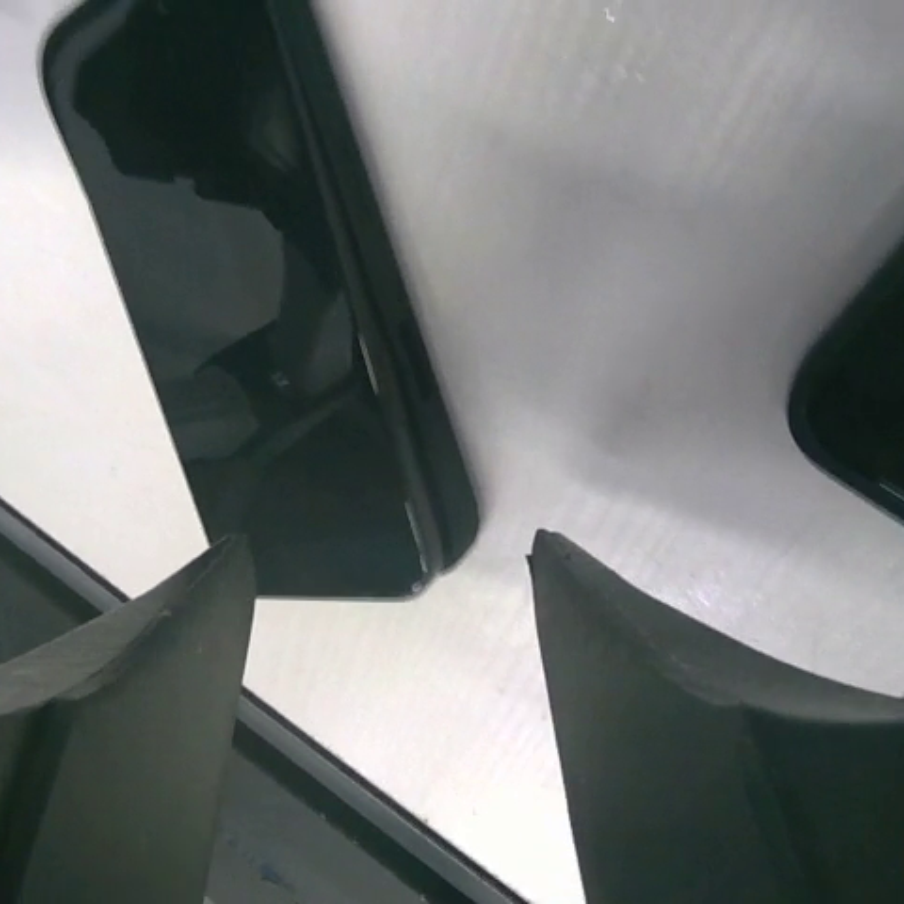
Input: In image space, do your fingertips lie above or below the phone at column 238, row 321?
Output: The fingertips appear below the phone at column 238, row 321 in the photo.
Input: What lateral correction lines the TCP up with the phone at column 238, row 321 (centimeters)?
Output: 3.8 centimetres left, roughly.
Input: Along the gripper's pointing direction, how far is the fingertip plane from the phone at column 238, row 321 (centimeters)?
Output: Approximately 5.8 centimetres.
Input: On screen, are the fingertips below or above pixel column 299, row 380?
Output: The fingertips appear below pixel column 299, row 380 in the photo.
